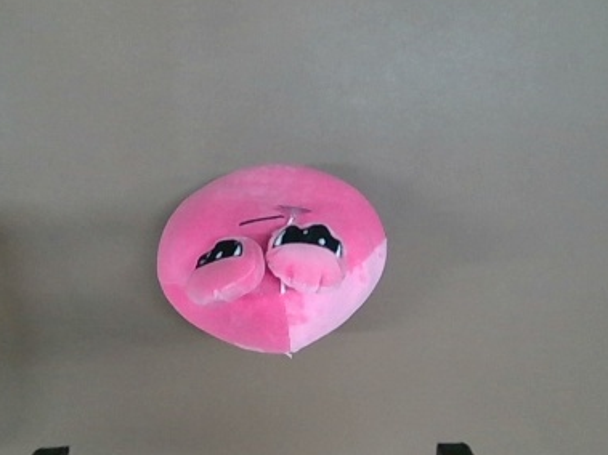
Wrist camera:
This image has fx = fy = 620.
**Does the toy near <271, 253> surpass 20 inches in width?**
no

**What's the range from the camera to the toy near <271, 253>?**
16.6 inches

